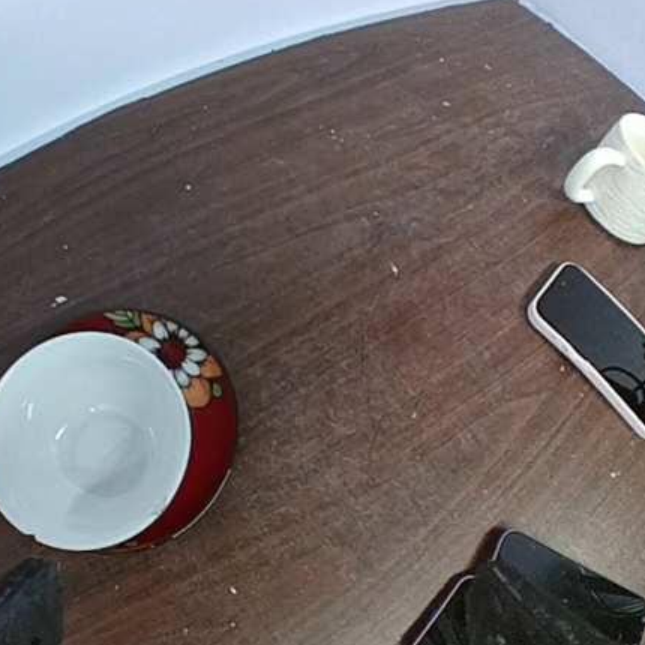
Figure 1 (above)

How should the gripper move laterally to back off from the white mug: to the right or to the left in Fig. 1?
left
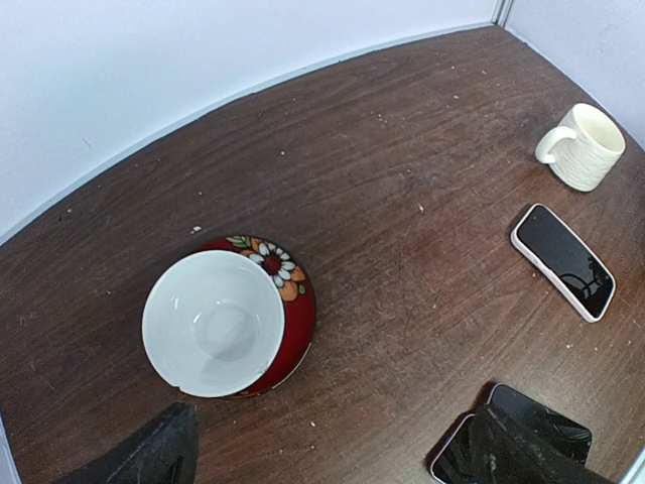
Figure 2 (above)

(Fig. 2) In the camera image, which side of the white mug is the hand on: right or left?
left
